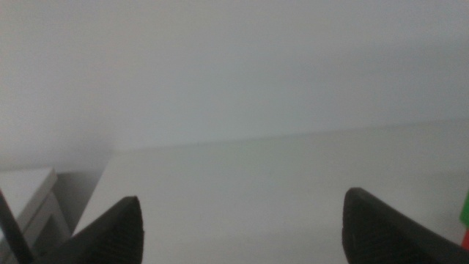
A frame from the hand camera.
Projected onto the approach axis, the distance from the fingertips to the black pole comes to 25 cm.
The gripper is lined up with the black pole once it moves 29 cm to the left and 21 cm down.
